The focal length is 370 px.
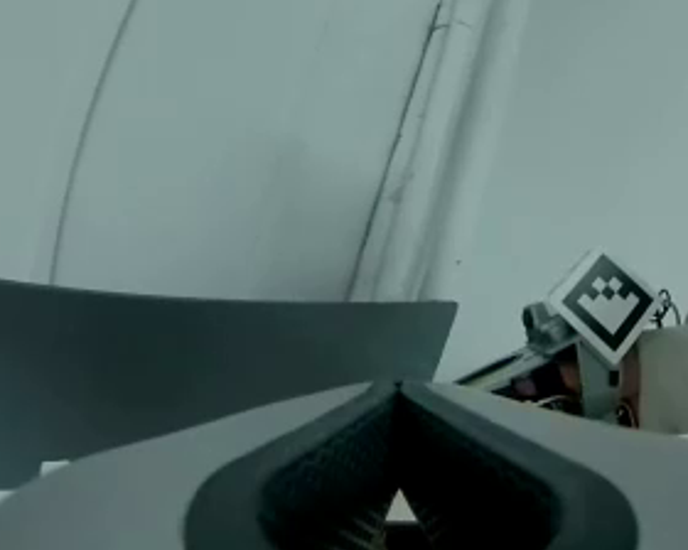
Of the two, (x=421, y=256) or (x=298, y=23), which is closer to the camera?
(x=298, y=23)

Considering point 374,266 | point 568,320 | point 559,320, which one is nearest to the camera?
point 568,320

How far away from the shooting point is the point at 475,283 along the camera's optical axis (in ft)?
3.093

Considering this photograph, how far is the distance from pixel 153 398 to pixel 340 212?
41.7 cm

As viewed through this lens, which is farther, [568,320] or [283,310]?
[283,310]

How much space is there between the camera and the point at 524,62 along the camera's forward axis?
0.857m

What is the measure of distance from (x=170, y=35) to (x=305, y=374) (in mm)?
487

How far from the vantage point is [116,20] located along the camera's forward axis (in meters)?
0.327

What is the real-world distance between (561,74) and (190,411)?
1.099 meters

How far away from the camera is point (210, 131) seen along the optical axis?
455 mm

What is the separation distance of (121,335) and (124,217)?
0.505 ft

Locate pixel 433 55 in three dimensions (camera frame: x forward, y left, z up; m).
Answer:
(0.625, -0.168, 0.427)

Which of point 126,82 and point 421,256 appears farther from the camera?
point 421,256

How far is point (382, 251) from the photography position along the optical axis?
0.686m

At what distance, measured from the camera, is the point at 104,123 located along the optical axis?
369 mm

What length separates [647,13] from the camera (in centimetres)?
64.2

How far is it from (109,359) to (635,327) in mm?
455

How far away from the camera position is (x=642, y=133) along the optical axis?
689 mm

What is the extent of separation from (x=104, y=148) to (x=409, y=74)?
1.807 feet

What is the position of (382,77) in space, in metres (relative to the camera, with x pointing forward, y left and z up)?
(0.615, -0.064, 0.362)

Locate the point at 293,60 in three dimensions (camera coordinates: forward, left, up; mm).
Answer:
(492, 82, 314)

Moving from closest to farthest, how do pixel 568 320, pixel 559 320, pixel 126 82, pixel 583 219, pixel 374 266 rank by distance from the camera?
pixel 568 320
pixel 559 320
pixel 126 82
pixel 374 266
pixel 583 219

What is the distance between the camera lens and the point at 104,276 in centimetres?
43.1
